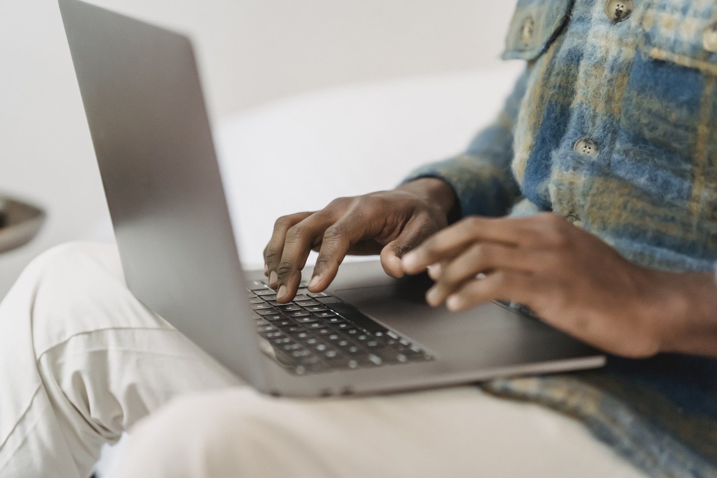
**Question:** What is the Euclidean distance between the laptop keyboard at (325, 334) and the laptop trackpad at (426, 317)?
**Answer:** 8.8cm.

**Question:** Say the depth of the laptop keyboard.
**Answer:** 73.2cm.

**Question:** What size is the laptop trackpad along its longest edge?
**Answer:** 16.4cm.

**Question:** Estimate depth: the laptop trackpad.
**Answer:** 77.3cm.

